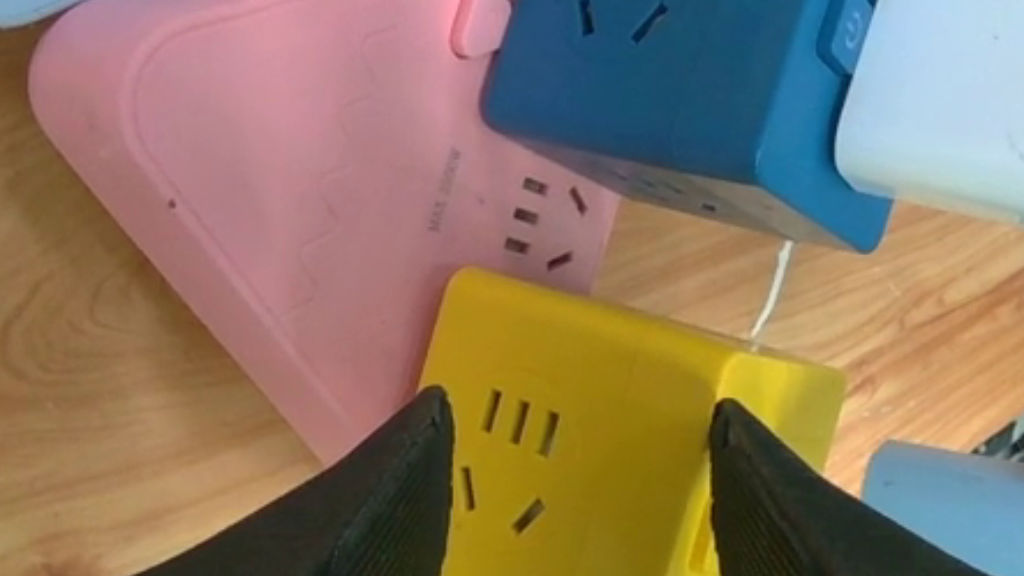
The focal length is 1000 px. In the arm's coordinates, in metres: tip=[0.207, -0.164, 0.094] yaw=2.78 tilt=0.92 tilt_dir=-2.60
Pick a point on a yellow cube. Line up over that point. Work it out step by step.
Yellow cube: pixel (588, 385)
Where the gripper would land: (438, 344)
Offset right in the picture ≈ 0.011 m
Offset up in the picture ≈ -0.002 m
Picture right, in the arm's axes = (cos(yaw), sin(yaw)) = (cos(2.78), sin(2.78)) = (-0.935, 0.354)
Picture up, in the arm's axes = (-sin(yaw), cos(yaw)) = (-0.354, -0.935)
Move = offset right * picture right + offset up * picture up = 0.011 * (-0.935, 0.354) + (-0.002) * (-0.354, -0.935) = (-0.010, 0.006) m
New position = tip + move = (0.207, -0.164) + (-0.010, 0.006) = (0.197, -0.158) m
Length of the move = sqrt((-0.010)^2 + 0.006^2) = 0.012 m
Lined up before moving (within 0.02 m)? 0.012 < 0.02, so yes
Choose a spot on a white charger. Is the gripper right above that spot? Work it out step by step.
White charger: pixel (1015, 42)
Where the gripper would land: (438, 344)
Offset right in the picture ≈ 0.059 m
Offset up in the picture ≈ 0.054 m
Picture right, in the arm's axes = (cos(yaw), sin(yaw)) = (cos(2.78), sin(2.78)) = (-0.935, 0.354)
Picture up, in the arm's axes = (-sin(yaw), cos(yaw)) = (-0.354, -0.935)
Move = offset right * picture right + offset up * picture up = 0.059 * (-0.935, 0.354) + 0.054 * (-0.354, -0.935) = (-0.074, -0.030) m
New position = tip + move = (0.207, -0.164) + (-0.074, -0.030) = (0.133, -0.194) m
Length of the move = sqrt((-0.074)^2 + (-0.030)^2) = 0.080 m
Lined up (within 0.02 m)? 0.080 >= 0.02, so no
